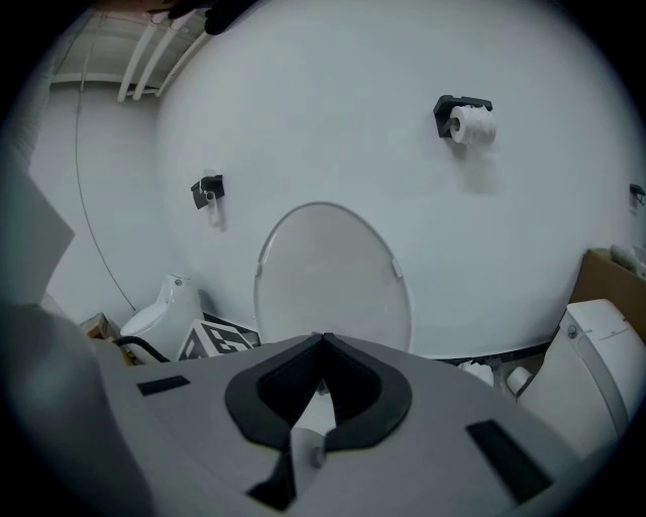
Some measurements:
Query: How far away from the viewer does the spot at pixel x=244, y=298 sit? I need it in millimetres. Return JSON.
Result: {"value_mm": 902}
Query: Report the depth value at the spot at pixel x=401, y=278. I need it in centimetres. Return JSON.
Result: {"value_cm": 22.6}
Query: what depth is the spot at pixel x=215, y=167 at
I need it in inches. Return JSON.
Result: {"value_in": 25.3}
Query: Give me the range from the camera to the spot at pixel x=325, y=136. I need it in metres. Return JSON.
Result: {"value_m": 0.441}
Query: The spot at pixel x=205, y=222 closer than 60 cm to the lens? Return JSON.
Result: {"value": false}
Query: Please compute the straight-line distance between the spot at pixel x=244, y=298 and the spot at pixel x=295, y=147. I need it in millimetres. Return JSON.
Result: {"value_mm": 880}
